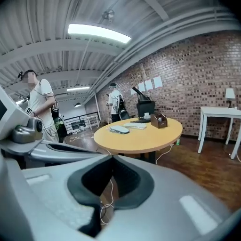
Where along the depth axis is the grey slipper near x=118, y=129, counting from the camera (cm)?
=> Approx. 72.1 cm
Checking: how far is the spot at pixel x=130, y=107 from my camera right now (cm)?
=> Approx. 278.5 cm
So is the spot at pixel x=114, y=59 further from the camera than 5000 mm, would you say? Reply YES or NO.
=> NO
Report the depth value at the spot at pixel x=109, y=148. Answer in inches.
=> Approx. 17.8 in
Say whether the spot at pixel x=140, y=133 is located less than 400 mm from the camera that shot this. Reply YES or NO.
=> NO
